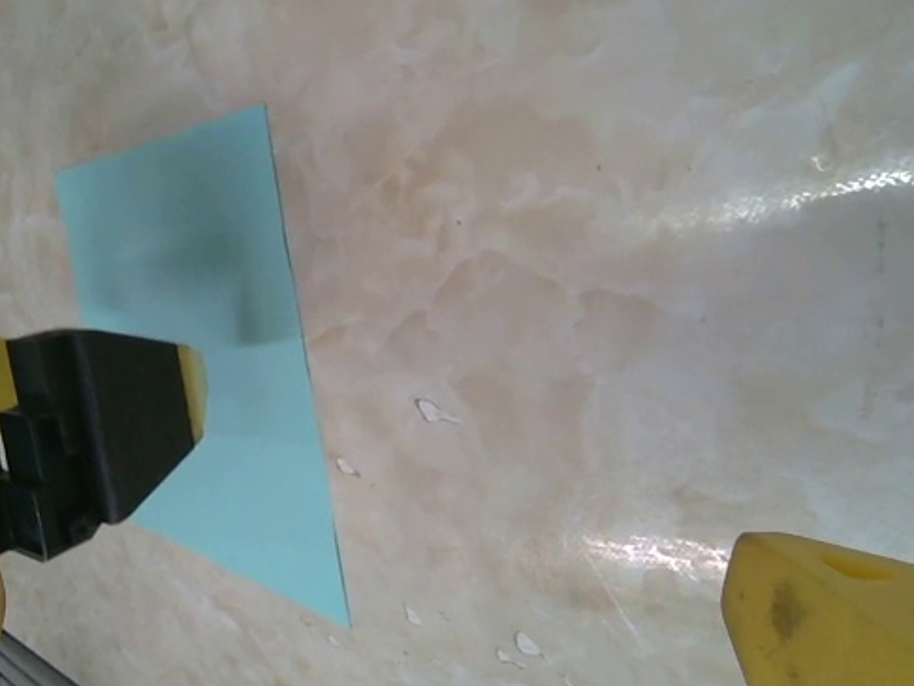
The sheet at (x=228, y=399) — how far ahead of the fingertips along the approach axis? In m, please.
0.191m ahead.

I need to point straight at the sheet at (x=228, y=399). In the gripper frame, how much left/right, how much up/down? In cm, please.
Move 5.5cm left and 10.2cm down.

